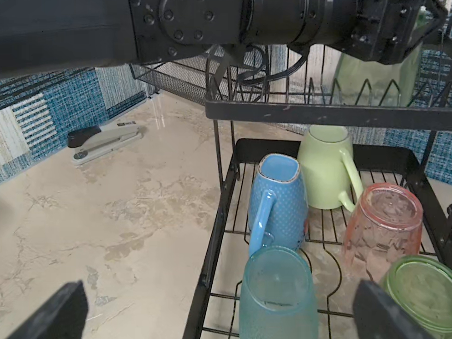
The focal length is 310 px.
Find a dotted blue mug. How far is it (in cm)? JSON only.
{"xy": [279, 202], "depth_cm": 37.8}
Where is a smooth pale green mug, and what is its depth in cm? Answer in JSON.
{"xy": [324, 164], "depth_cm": 44.2}
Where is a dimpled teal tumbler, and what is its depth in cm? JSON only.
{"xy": [277, 318], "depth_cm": 25.0}
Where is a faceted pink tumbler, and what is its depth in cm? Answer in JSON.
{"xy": [382, 227], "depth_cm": 33.8}
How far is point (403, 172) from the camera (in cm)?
50.5
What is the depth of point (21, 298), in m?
0.421
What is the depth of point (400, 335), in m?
0.073
